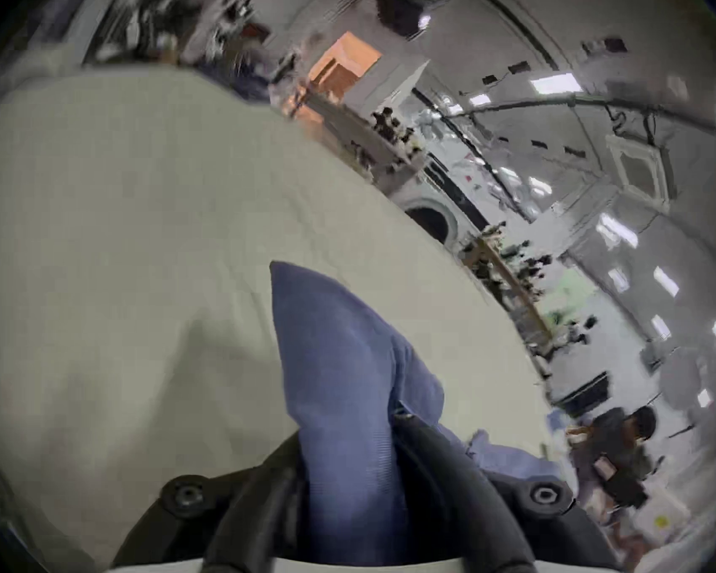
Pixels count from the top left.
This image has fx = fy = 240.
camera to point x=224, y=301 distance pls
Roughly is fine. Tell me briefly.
About 0.19 m.

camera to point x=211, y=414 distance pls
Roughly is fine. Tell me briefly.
About 0.12 m.

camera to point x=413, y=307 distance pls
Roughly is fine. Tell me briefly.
About 0.42 m.

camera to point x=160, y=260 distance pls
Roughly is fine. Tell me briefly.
About 0.16 m.

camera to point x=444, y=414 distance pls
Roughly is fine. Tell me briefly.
About 0.27 m.

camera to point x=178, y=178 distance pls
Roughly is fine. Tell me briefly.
About 0.22 m.

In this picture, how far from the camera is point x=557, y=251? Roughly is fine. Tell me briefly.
5.09 m.

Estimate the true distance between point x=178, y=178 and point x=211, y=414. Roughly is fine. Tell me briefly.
Estimated: 0.27 m.

